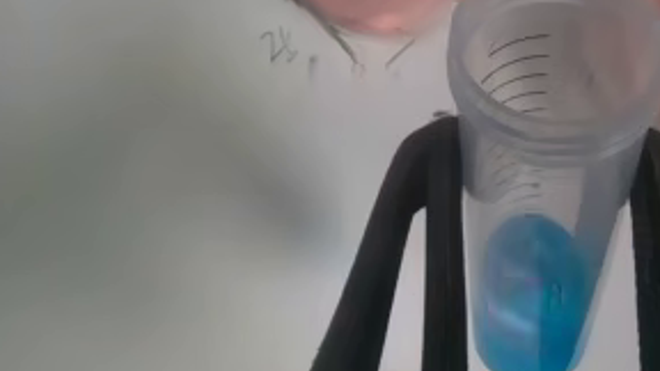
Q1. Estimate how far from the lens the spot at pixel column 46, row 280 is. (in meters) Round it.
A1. about 0.26 meters

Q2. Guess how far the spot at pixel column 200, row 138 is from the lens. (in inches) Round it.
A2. about 11 inches

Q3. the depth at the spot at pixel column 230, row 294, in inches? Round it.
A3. about 11 inches

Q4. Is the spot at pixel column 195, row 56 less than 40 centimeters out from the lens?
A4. yes

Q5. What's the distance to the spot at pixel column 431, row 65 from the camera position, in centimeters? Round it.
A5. about 29 centimeters

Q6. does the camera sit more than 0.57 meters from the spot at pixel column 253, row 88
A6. no

